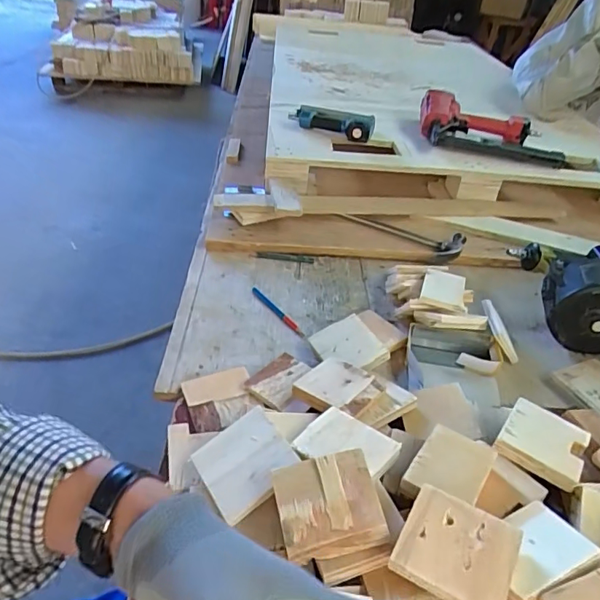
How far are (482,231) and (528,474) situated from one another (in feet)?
1.959

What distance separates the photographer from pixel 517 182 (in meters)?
1.081

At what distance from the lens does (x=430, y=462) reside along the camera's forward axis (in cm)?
49.4

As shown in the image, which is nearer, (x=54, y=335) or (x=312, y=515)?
(x=312, y=515)

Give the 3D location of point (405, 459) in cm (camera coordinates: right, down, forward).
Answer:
(11.4, 17.2, 53.2)

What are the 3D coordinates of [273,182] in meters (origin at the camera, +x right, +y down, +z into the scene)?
(-0.052, -0.230, 0.969)

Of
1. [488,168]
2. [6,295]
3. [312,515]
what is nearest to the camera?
[312,515]

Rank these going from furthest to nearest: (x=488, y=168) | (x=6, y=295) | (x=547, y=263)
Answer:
(x=6, y=295), (x=488, y=168), (x=547, y=263)

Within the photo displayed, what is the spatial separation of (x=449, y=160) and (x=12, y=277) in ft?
4.793

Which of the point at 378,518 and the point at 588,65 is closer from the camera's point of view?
the point at 378,518

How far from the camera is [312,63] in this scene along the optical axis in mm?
1451

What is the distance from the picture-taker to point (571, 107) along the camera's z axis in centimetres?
161.6

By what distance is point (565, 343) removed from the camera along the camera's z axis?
762 mm

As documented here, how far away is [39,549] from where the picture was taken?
314 millimetres

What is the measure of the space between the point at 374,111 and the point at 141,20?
1.550 m

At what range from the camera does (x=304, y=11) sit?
1.889m

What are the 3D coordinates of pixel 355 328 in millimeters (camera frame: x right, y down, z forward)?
(78, 39, 695)

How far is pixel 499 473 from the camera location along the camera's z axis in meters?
0.523

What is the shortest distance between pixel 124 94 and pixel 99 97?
131mm

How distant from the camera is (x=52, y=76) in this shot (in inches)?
96.86

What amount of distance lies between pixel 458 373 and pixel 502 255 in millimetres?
345

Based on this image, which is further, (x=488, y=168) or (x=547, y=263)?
(x=488, y=168)

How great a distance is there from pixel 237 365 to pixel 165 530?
0.416 m
